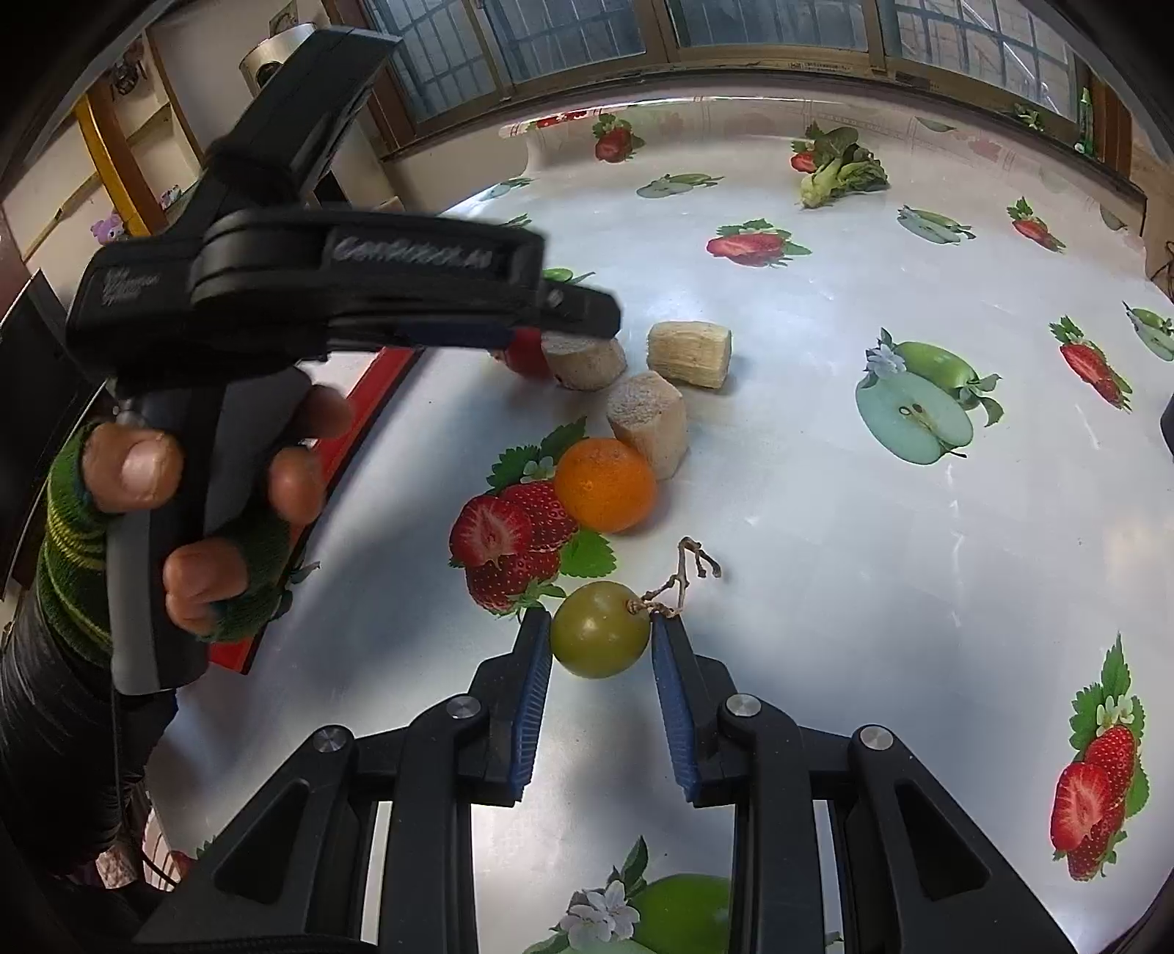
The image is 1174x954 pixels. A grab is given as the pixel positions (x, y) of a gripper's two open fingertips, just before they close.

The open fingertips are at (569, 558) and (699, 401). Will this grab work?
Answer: Yes

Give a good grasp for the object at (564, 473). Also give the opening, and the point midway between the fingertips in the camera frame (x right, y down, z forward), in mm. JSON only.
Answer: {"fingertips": [[539, 531], [707, 412]], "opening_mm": 84, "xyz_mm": [12, -15, 176]}

